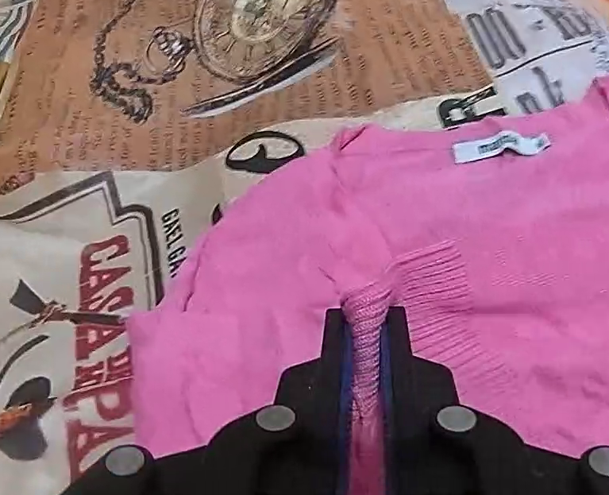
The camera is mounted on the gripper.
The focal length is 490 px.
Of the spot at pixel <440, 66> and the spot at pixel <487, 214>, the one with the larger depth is the spot at pixel <440, 66>.
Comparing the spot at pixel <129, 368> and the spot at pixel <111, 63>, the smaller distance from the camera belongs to the spot at pixel <129, 368>.
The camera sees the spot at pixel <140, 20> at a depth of 40.6 cm.
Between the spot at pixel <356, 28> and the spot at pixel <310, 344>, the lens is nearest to the spot at pixel <310, 344>.
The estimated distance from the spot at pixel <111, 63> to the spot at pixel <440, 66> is 27.6 cm.
